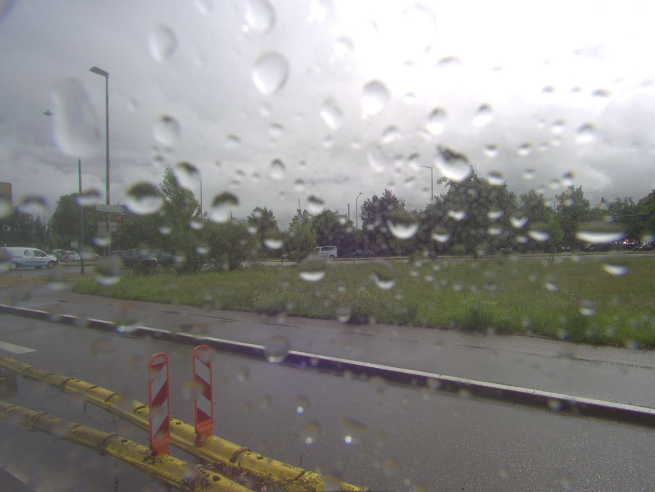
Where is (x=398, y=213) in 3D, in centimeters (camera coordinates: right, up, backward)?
(1192, 521, -6680)

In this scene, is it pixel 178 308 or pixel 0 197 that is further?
pixel 0 197

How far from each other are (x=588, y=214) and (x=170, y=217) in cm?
7632

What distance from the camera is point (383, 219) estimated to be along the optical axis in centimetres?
6544

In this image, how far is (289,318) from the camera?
27.9ft

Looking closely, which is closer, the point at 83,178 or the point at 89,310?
the point at 89,310

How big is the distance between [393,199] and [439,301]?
5669 cm

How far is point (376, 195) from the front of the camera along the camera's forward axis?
66.3m

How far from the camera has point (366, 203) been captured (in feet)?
223

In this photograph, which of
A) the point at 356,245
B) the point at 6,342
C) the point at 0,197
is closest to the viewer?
the point at 6,342

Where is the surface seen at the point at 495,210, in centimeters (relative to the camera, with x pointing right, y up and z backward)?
(1739, 356, -4099)

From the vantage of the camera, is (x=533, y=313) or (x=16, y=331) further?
(x=16, y=331)

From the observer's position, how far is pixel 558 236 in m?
44.1

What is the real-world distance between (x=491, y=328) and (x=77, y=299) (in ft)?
39.0

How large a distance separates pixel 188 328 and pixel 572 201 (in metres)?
85.2

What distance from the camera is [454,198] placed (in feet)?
142

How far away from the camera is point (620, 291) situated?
42.6ft

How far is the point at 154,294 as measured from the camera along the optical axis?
1220cm

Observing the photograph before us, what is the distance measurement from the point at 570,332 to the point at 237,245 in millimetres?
21361

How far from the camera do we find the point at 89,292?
14338 mm

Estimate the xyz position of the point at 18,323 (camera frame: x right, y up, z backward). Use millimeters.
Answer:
(-7003, -1692, -9413)

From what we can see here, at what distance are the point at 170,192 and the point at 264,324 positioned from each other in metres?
17.2

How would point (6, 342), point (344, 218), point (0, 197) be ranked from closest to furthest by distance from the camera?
point (6, 342)
point (0, 197)
point (344, 218)
